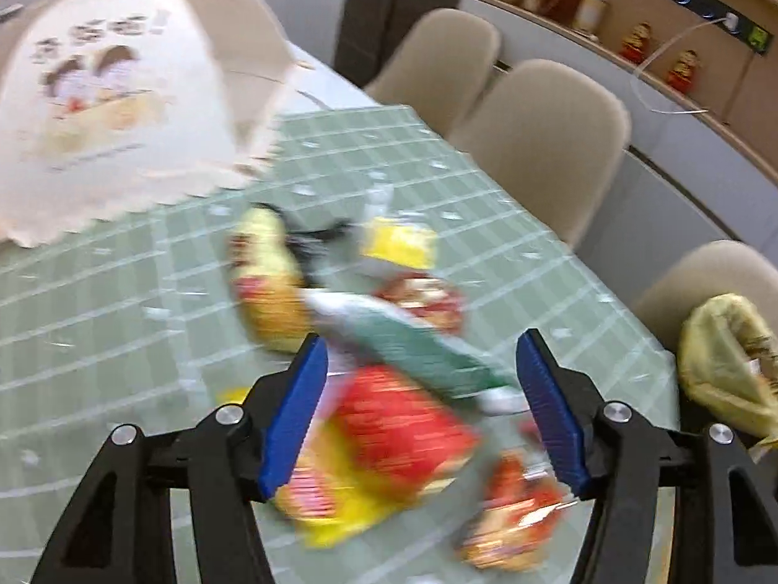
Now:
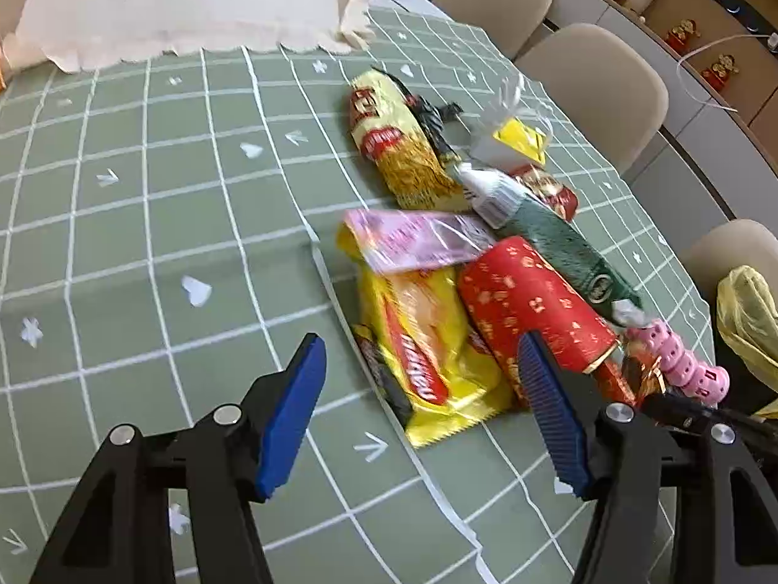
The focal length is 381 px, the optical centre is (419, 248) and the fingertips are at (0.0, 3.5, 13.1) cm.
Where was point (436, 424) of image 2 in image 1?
[324, 530]
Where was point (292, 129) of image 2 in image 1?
[191, 285]
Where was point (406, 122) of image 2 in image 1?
[276, 263]
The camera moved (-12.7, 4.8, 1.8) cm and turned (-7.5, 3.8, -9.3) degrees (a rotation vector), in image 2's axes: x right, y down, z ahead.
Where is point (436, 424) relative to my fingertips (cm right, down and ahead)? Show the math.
In image 1: (324, 530)
Lens distortion: too large to triangulate
Depth by eye ≈ 17.3 cm
Right of the camera ≈ 0.8 cm
Down from the camera ≈ 8.7 cm
Offset = (right, down, depth) - fingertips = (0.8, 8.7, 17.3) - (0.0, 3.5, 13.1) = (0.8, 5.2, 4.2) cm
Would closing now pinch that exact spot? no
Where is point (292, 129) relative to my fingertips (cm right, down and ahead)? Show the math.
In image 1: (191, 285)
Lens distortion: too large to triangulate
Depth by eye ≈ 25.6 cm
Right of the camera ≈ -9.3 cm
Down from the camera ≈ -8.6 cm
Offset = (right, down, depth) - fingertips = (-9.3, -8.6, 25.6) - (0.0, 3.5, 13.1) = (-9.3, -12.1, 12.5) cm
Would closing now pinch that exact spot? no
